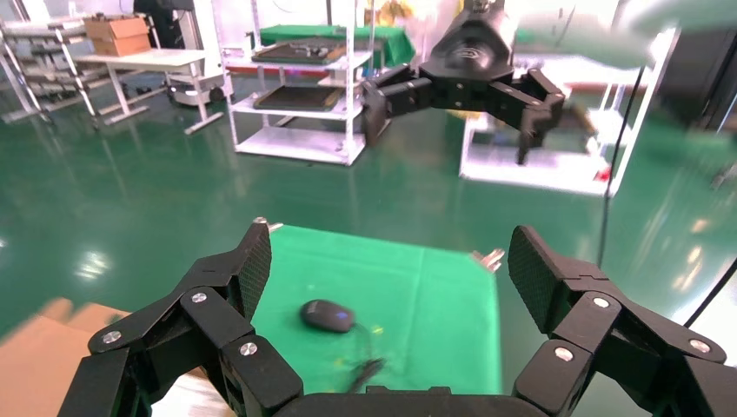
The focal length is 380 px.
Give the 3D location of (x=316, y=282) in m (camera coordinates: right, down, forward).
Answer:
(-0.106, 0.140, 0.760)

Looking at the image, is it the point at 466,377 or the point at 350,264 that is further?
the point at 350,264

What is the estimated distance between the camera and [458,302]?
71.6 cm

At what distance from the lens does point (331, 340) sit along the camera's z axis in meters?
0.655

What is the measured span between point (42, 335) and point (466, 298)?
2.501 feet

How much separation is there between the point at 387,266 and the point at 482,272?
7.75 inches

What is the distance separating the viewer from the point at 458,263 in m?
0.797

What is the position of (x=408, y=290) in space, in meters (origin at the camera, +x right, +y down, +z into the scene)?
(0.077, 0.152, 0.741)

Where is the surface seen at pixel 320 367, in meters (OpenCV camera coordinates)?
(-0.080, 0.252, 0.612)

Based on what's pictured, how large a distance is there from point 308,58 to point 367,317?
1.927 metres

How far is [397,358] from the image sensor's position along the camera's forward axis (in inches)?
24.64

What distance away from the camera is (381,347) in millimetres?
642

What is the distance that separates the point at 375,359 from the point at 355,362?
0.110 ft

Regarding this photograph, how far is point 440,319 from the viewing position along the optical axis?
26.99 inches

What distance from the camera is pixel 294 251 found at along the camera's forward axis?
2.738ft

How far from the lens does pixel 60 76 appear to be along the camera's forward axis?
3.409 meters

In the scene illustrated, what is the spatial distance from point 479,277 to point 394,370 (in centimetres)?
27.1

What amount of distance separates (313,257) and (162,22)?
3.663 m

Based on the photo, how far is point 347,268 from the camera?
2.597ft
